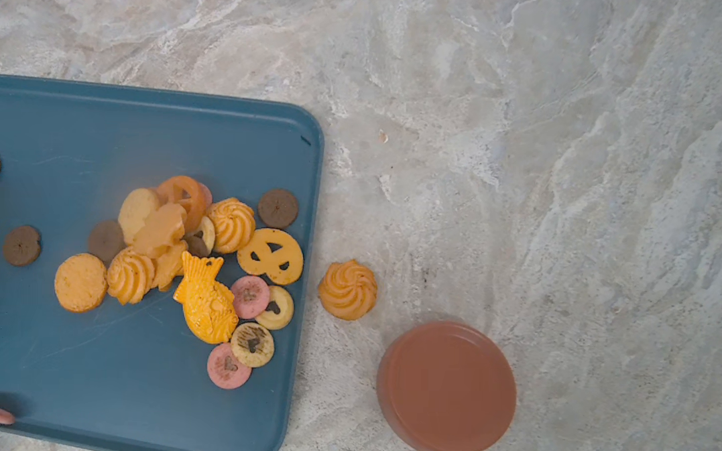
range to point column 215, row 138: 0.37 m
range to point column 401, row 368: 0.30 m
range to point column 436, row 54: 0.44 m
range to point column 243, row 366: 0.29 m
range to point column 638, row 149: 0.42 m
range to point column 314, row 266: 0.34 m
